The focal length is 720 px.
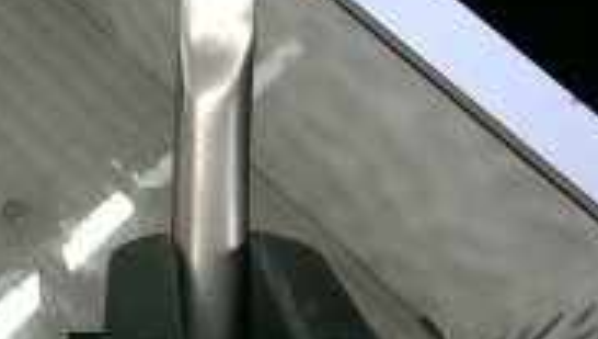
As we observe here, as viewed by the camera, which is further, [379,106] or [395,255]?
[395,255]

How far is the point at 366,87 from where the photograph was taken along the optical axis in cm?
20.4

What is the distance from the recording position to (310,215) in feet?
0.807

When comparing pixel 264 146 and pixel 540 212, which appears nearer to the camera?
pixel 540 212

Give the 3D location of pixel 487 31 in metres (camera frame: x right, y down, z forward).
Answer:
(0.076, -0.057, 0.330)

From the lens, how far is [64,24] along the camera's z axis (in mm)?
245

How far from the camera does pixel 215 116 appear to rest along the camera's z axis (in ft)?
0.298

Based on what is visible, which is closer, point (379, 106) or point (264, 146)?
point (379, 106)

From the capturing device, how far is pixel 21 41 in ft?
0.773

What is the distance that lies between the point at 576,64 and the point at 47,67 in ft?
1.152

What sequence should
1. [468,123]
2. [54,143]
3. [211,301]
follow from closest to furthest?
[211,301], [468,123], [54,143]

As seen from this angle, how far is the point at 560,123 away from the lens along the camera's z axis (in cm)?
31.9

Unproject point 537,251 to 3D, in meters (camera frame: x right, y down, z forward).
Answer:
(0.061, 0.022, 0.204)

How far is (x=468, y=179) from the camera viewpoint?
20.3cm

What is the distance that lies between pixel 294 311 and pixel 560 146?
25.5cm

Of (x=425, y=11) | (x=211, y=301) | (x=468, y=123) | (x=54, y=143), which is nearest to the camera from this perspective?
(x=211, y=301)

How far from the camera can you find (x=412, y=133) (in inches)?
8.09

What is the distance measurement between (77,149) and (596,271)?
0.493ft

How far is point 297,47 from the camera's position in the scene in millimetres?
210

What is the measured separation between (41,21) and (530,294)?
178 millimetres

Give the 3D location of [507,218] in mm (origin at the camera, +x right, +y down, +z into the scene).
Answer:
(54, 14, 204)

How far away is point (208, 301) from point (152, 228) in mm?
137

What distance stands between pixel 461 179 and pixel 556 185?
2.4cm
